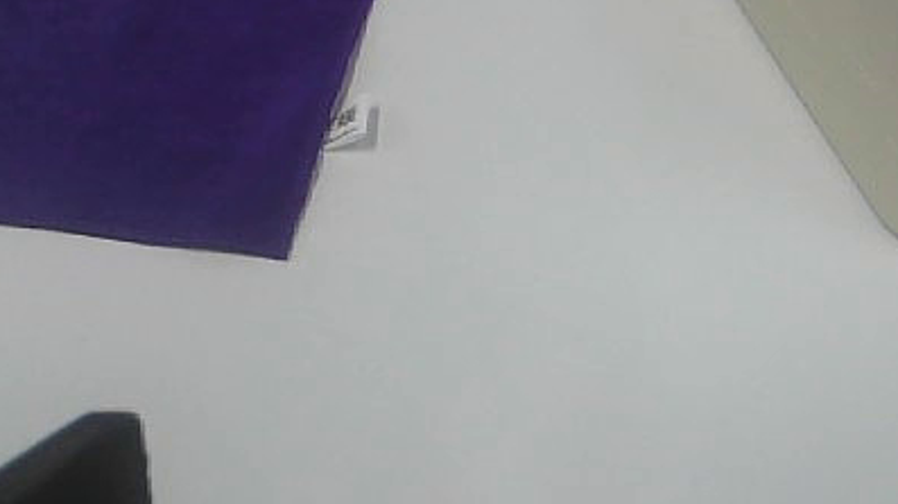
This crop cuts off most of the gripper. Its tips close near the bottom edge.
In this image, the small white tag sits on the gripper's left.
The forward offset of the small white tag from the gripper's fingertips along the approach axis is 12.4 in.
